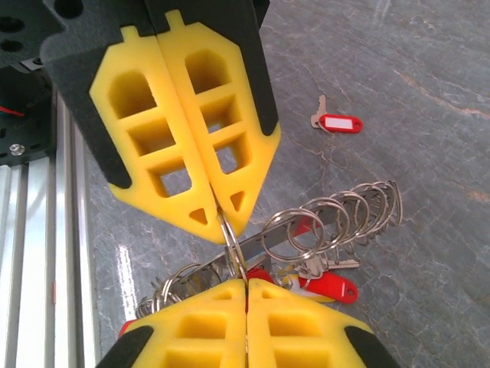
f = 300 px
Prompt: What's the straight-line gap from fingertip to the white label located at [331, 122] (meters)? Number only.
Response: 0.275

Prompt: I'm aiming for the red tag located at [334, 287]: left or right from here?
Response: right

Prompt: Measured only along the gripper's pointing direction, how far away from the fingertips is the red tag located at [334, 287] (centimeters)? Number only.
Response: 10.6

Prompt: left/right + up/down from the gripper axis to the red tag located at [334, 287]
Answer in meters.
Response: 0.067 to the right / 0.105 down

